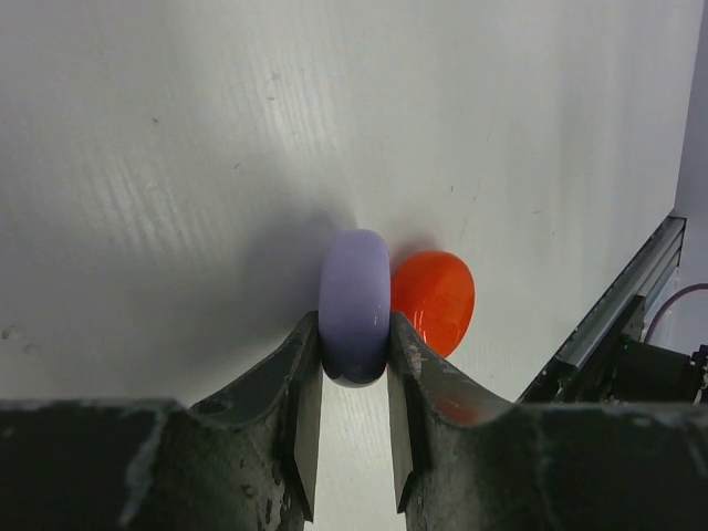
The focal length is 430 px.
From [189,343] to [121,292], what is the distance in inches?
0.96

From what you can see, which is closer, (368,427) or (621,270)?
(368,427)

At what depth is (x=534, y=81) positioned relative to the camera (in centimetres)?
23.2

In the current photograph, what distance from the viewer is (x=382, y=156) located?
0.162m

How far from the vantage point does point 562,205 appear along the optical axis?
0.956 feet

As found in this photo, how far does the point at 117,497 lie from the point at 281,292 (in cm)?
11.2

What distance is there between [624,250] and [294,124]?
40.8 centimetres

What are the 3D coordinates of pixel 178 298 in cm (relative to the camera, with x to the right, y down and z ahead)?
(-5.0, 0.9, 11.7)

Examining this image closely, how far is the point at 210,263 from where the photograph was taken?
0.122 m

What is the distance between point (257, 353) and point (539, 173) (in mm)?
201

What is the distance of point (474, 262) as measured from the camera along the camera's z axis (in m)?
0.223

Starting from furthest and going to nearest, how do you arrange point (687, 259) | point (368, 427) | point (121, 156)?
point (687, 259) > point (368, 427) > point (121, 156)

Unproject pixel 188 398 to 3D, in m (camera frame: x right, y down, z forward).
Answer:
(-0.050, 0.039, 0.125)

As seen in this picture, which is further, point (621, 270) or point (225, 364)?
point (621, 270)

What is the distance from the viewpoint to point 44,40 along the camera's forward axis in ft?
0.286

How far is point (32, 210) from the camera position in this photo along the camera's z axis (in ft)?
0.299

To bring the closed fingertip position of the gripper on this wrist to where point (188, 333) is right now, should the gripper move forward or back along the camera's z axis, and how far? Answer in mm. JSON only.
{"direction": "back", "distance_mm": 28}

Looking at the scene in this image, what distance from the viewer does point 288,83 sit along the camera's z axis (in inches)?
5.04

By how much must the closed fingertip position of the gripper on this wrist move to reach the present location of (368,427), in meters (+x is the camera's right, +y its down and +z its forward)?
(0.006, 0.052, 0.039)

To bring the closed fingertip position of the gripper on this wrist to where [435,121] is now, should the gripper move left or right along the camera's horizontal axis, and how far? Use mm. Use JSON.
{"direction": "right", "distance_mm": 33}

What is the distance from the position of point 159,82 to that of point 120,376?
75 mm

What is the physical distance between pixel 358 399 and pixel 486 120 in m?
0.142

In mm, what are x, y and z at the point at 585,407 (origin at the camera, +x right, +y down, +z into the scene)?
(18, 12, 35)

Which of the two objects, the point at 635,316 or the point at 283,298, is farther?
the point at 635,316

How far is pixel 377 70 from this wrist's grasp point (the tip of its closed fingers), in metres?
0.088

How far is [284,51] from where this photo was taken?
12.5 cm

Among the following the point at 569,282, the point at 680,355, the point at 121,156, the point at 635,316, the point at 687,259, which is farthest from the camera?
the point at 687,259
